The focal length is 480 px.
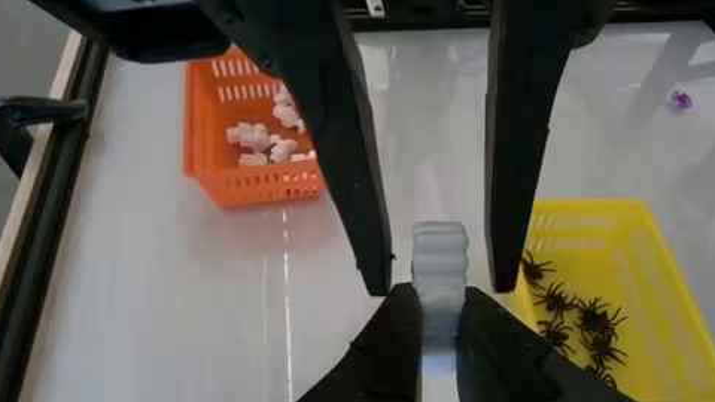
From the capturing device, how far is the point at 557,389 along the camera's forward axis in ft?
0.196

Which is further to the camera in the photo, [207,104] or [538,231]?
[207,104]

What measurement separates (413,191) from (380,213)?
12.41 inches

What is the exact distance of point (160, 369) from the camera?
12.65 inches

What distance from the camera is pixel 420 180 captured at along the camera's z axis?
42.4 cm

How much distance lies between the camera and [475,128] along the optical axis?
46.8cm

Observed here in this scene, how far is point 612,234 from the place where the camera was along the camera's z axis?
14.09 inches

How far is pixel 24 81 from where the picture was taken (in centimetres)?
187.4

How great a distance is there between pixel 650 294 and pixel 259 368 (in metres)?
0.276

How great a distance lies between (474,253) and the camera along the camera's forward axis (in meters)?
0.378

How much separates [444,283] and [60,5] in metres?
0.111

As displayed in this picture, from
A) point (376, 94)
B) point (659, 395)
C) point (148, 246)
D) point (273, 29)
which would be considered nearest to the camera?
point (273, 29)

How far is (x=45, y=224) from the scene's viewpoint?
38.2cm

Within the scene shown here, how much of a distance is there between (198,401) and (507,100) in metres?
0.290

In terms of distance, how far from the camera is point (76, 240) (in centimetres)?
38.6

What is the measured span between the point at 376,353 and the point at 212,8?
3.05 inches

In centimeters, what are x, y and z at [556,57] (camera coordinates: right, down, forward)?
(4.0, -2.9, 9.5)

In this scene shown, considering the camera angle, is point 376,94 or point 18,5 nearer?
point 376,94

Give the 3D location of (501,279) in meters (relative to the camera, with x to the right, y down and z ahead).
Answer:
(0.031, 0.017, 0.100)

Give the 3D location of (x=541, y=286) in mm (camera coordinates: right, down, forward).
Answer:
(140, 65, 354)

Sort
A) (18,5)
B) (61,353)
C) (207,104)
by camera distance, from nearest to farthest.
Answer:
(61,353) → (207,104) → (18,5)

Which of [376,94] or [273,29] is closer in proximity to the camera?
[273,29]

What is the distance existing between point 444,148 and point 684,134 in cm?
25.3
